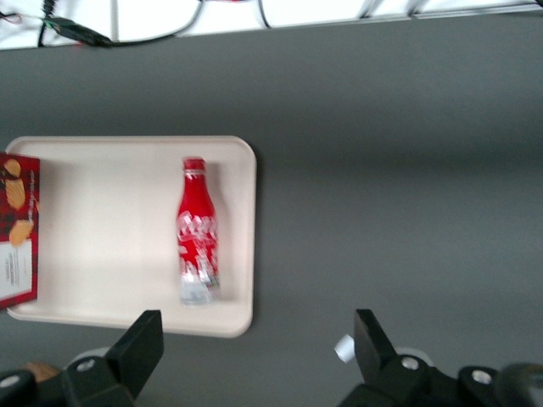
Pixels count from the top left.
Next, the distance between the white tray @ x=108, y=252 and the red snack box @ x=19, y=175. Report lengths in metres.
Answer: About 0.161m
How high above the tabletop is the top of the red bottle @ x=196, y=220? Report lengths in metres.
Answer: About 0.043m
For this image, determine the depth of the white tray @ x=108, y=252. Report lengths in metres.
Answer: About 0.476m
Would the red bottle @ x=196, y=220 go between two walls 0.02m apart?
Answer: No
